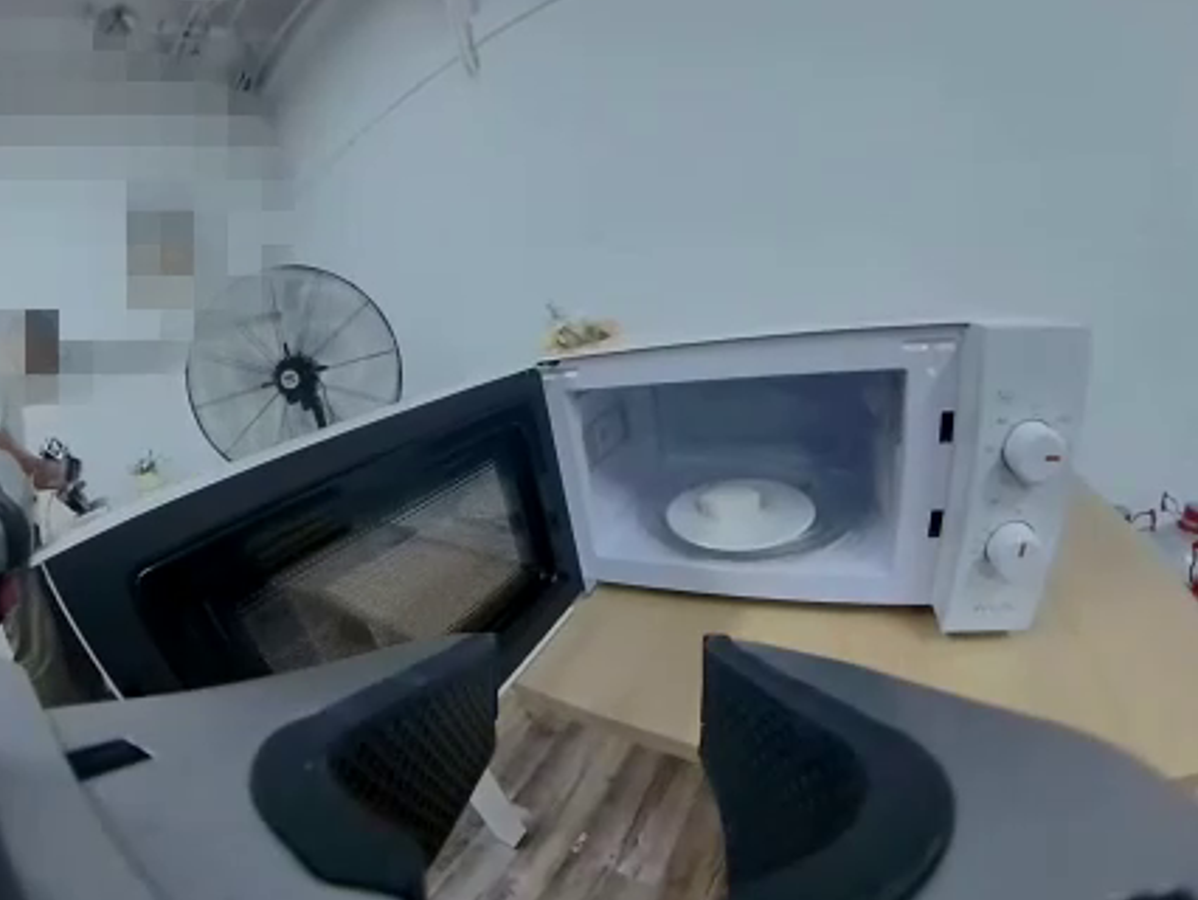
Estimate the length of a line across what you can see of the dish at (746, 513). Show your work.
True size ~ 15.1 cm
Edges: (665, 517), (814, 517)
Size in pixels = 814 - 665 = 149 px
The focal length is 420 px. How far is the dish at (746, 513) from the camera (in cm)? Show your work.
Depth = focal length * true size / size in pixels = 420 * 15.1 / 149 = 42.6 cm
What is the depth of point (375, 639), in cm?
24.5
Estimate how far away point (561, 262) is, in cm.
128.0
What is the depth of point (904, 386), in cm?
27.0
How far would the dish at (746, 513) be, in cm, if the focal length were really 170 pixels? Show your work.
Depth = focal length * true size / size in pixels = 170 * 15.1 / 149 = 17.2 cm
